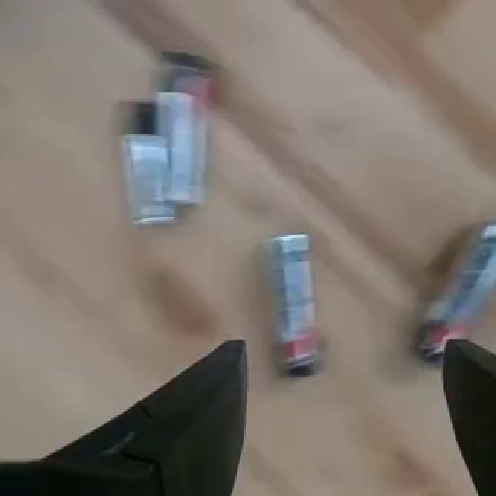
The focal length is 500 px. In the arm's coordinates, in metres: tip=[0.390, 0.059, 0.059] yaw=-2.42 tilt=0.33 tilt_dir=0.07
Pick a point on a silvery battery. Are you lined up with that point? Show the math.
Silvery battery: at (450, 315)
Where the gripper would land: (385, 300)
Offset right in the image ≈ 0.022 m
Offset up in the image ≈ -0.004 m
Image right, in the arm's axes = (cos(yaw), sin(yaw)) = (cos(-2.42), sin(-2.42)) = (-0.751, -0.661)
Image up, in the arm's axes = (-sin(yaw), cos(yaw)) = (0.661, -0.751)
Move = offset right * image right + offset up * image up = 0.022 * (-0.751, -0.661) + (-0.004) * (0.661, -0.751) = (-0.019, -0.012) m
New position = tip + move = (0.390, 0.059) + (-0.019, -0.012) = (0.371, 0.047) m
Distance to move = sqrt((-0.019)^2 + (-0.012)^2) = 0.022 m
Lined up (within 0.02 m)? 0.022 >= 0.02, so no
